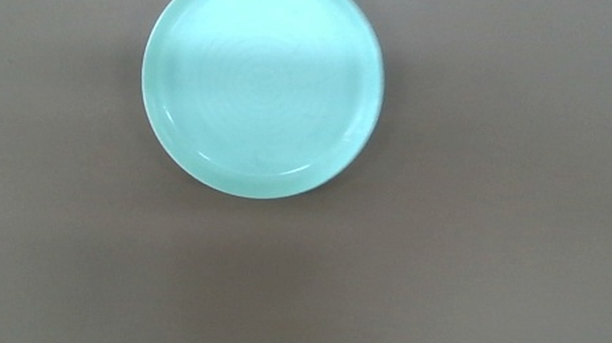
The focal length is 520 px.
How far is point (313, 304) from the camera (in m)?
0.488
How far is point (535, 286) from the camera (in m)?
0.475
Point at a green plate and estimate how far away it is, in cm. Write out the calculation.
Pixel: (263, 64)
Endpoints: (142, 80), (382, 80)
Span in the image = 382 − 142 = 240 px
Physical span ≈ 18.7 cm
Depth = focal length × physical span / span in the image = 520 × 18.7 / 240 = 40.5 cm
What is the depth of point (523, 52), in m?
0.400
